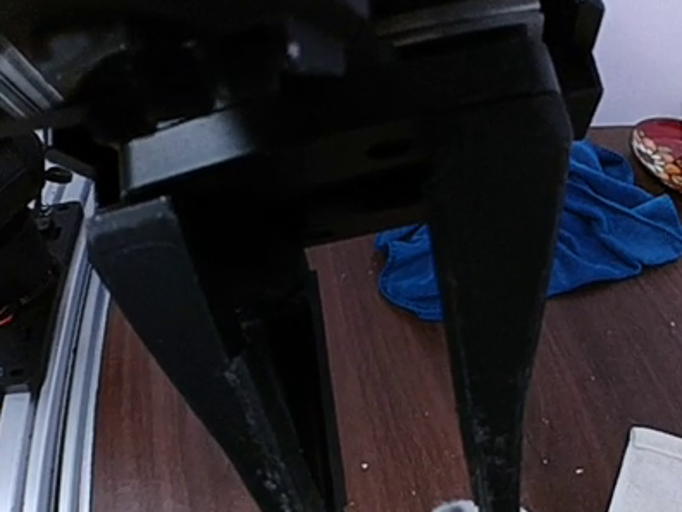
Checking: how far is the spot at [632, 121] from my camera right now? It's roughly 65.7 cm from the lens.
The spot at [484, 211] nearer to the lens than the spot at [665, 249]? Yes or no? Yes
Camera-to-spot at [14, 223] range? Its depth is about 37.1 cm.
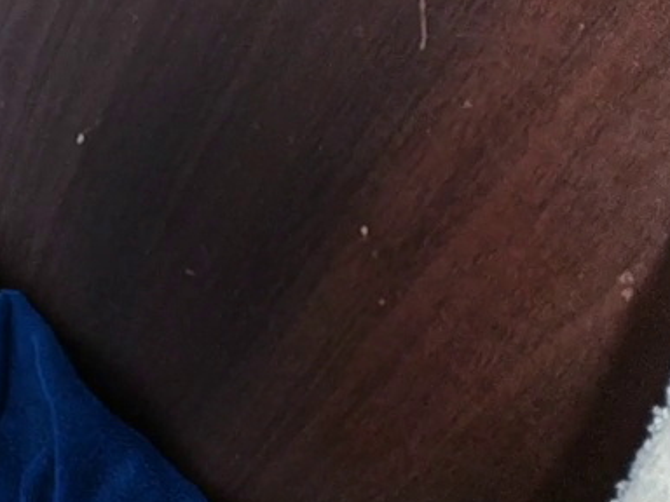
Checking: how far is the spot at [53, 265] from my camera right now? It's roughly 15.9 cm from the lens.
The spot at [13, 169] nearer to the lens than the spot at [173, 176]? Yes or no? No
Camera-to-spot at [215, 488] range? Its depth is about 13.1 cm.
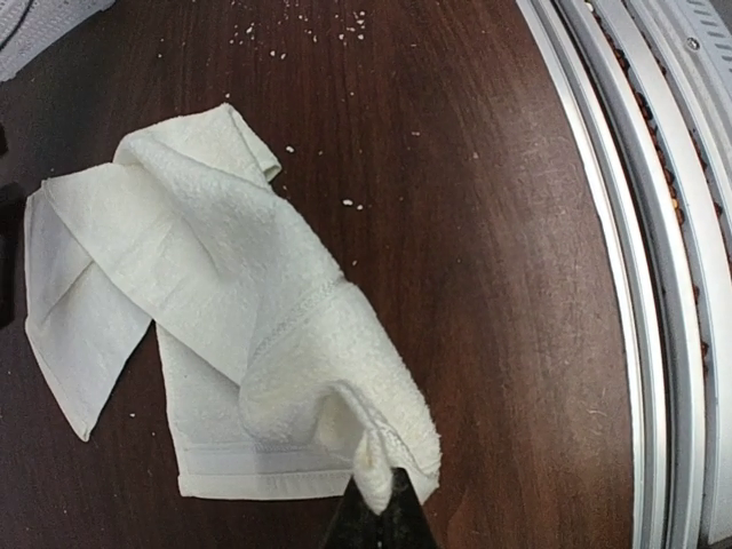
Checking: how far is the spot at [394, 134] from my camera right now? It's roughly 19.5 cm from the lens.
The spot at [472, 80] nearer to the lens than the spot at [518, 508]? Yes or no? No
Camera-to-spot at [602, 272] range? Its depth is about 16.4 cm.
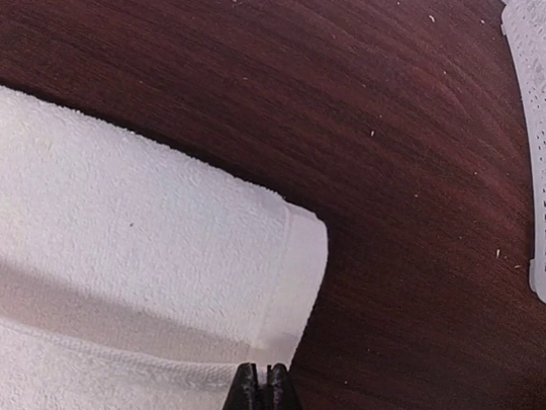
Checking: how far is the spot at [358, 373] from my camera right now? It's roughly 13.0 cm from the lens.
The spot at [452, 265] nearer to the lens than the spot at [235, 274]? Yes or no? No
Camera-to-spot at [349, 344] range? Its depth is about 13.2 cm.
